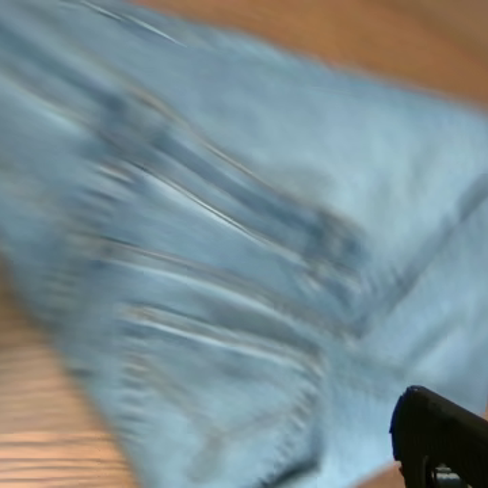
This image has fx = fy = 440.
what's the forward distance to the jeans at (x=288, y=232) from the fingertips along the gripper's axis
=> For the fingertips to be even with the jeans at (x=288, y=232), the arm must advance 0.247 m.
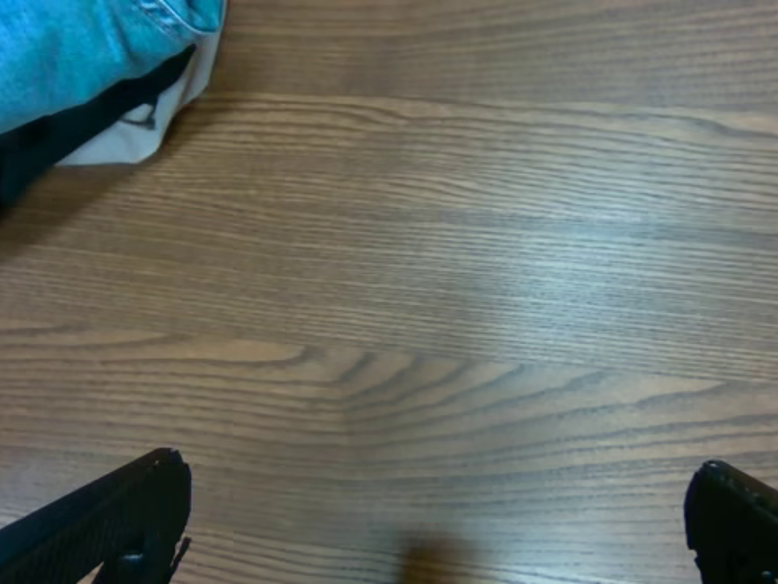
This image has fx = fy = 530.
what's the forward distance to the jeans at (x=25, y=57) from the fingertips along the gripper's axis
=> For the fingertips to be even with the jeans at (x=25, y=57), the arm must advance 0.172 m.
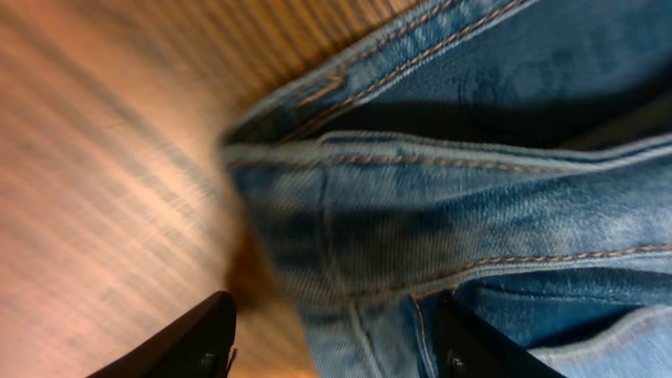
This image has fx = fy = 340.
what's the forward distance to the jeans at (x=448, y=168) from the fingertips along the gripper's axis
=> For the fingertips to be even with the jeans at (x=448, y=168), the arm must advance 0.006 m.
